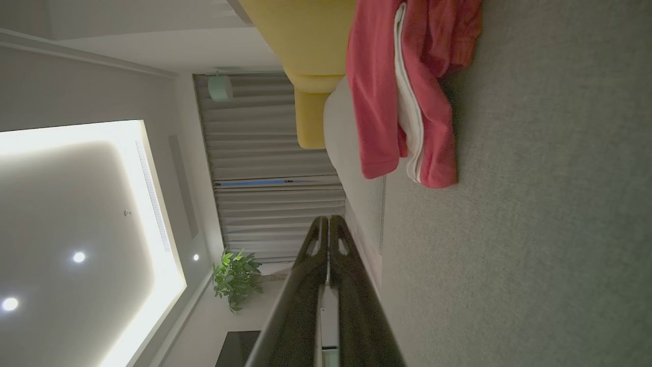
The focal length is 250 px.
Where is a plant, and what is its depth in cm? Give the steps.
Pixel: (235, 278)
Endpoints: (236, 254), (238, 310)
Size in pixels = √((238 - 236)² + (310 - 254)²) = 56 px
Physical size ≈ 75.5 cm
Depth = focal length × physical size / size in pixels = 250 × 75.5 / 56 = 337.1 cm
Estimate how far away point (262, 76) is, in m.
3.35
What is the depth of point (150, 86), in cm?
283.1
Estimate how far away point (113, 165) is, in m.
2.49
